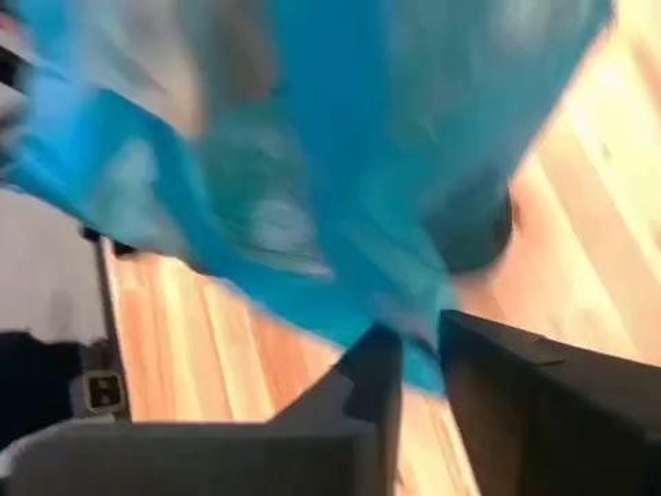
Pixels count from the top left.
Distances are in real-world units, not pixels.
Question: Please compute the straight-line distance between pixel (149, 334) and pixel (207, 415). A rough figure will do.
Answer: 13 centimetres

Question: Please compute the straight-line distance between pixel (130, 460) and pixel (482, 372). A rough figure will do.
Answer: 5 centimetres

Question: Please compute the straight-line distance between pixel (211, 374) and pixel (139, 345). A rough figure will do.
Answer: 12 centimetres

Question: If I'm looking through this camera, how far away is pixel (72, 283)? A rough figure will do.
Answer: 180 centimetres

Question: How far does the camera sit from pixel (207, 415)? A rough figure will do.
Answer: 52 centimetres

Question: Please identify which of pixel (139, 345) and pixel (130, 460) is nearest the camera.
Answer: Pixel (130, 460)

